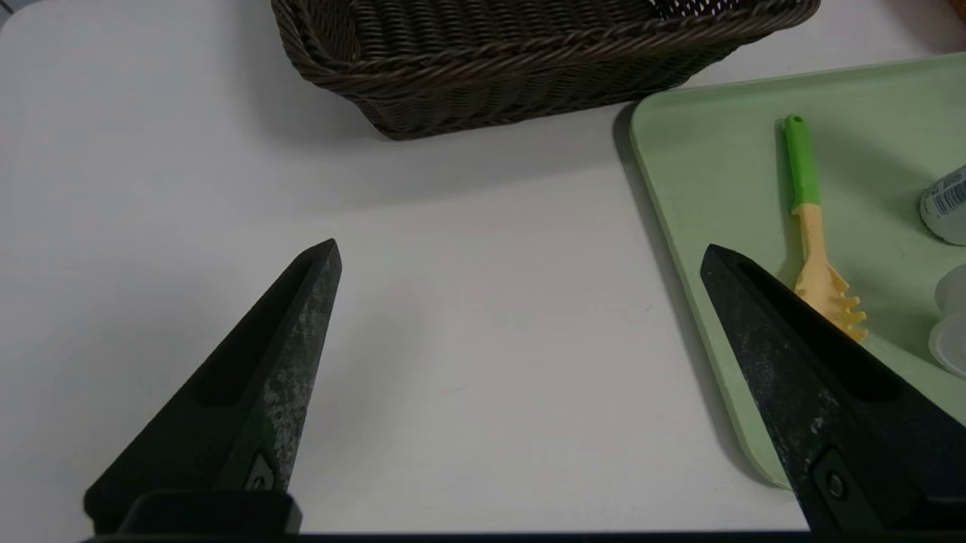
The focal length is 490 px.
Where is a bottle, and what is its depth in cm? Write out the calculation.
Pixel: (947, 338)
Edges: (947, 274), (947, 369)
Size in the image = 369 - 274 = 95 px
Actual size: about 5.6 cm
Depth = focal length * actual size / size in the image = 490 * 5.6 / 95 = 28.9 cm
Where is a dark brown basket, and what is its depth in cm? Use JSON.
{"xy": [444, 65], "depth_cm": 23.6}
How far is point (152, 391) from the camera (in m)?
0.268
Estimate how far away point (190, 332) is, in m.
0.281
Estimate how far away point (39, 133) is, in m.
0.326
